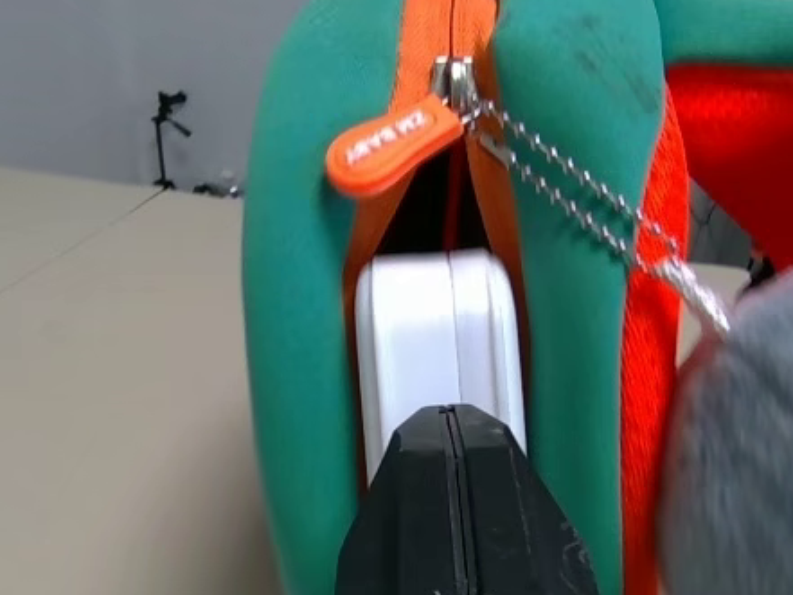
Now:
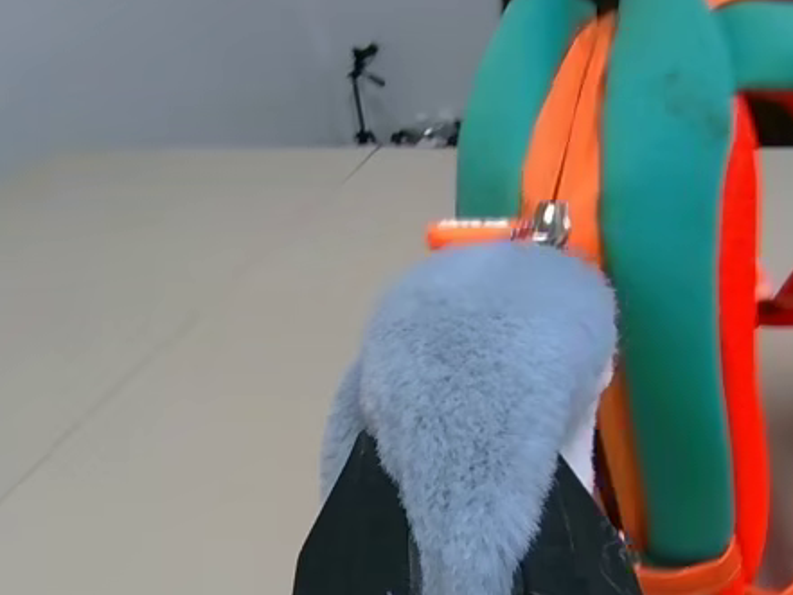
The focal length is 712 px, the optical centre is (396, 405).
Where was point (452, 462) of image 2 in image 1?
moved
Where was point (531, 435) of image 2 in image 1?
moved
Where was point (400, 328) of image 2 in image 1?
moved
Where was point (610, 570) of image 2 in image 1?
on the gripper
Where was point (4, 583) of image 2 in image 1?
out of view
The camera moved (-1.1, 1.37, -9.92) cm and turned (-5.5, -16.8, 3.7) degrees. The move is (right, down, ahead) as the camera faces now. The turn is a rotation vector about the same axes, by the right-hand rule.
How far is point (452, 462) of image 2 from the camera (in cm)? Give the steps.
Match in image 1: it moved, so can't triangulate
Depth ~ 9.6 cm
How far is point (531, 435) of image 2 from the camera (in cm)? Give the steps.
Match in image 1: it moved, so can't triangulate
Depth ~ 9.8 cm
